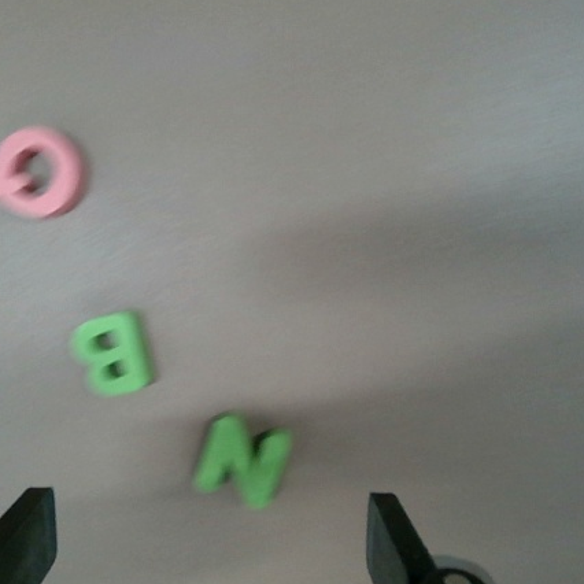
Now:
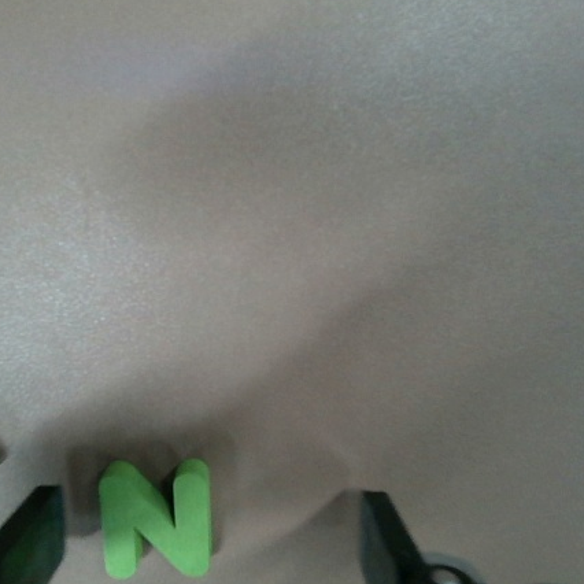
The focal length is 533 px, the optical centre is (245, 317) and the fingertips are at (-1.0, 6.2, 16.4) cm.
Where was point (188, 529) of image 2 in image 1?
[262, 474]
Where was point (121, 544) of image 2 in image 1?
[210, 470]
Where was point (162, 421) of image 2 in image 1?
[271, 398]
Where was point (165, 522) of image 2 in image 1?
[246, 464]
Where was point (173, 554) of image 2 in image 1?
[244, 488]
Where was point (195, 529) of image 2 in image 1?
[267, 476]
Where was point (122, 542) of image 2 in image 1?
[212, 468]
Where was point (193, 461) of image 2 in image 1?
[284, 429]
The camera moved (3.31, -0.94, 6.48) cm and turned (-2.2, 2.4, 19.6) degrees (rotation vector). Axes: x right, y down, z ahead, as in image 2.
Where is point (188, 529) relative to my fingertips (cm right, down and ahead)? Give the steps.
In image 1: (262, 474)
Lens distortion: small
Without the rotation = (262, 474) rotated by (2.2, -2.4, -19.6) degrees = (288, 441)
Shift in x = 288 - 188 = 100 px
Pixels from centre = 288 - 245 = 43 px
Depth = (focal length * move right - pixels from centre * move ahead) / shift = (533 * 3.31 - 43 * 6.48) / 100 = (1764.23 - 278.64) / 100 = 1485.59 / 100 = 14.9 cm
Right of the camera = (x - centre x) * depth / focal length = (188 - 245) * 14.9 / 533 = -1.6 cm
Down from the camera = (y - centre y) * depth / focal length = (529 - 317) * 14.9 / 533 = 5.9 cm
Offset = (right, down, depth) - fingertips = (-1.6, 5.9, 14.9) - (-1.0, 6.2, 16.4) = (-0.6, -0.3, -1.5) cm
Is that point where the fingertips would close? yes
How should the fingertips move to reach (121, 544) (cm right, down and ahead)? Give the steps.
In image 1: (210, 470)
Lens distortion: small
Without the rotation = (210, 470) rotated by (2.2, -2.4, -19.6) degrees = (238, 455)
Shift in x = 238 - 121 = 117 px
Pixels from centre = 238 - 245 = -7 px
Depth = (focal length * move right - pixels from centre * move ahead) / shift = (533 * 3.31 - (-7) * 6.48) / 117 = (1764.23 - (-45.36)) / 117 = 1809.59 / 117 = 15.5 cm
Right of the camera = (x - centre x) * depth / focal length = (121 - 245) * 15.5 / 533 = -3.6 cm
Down from the camera = (y - centre y) * depth / focal length = (544 - 317) * 15.5 / 533 = 6.6 cm
Offset = (right, down, depth) - fingertips = (-3.6, 6.6, 15.5) - (-1.0, 6.2, 16.4) = (-2.6, 0.4, -0.9) cm
Is that point where the fingertips would close? maybe
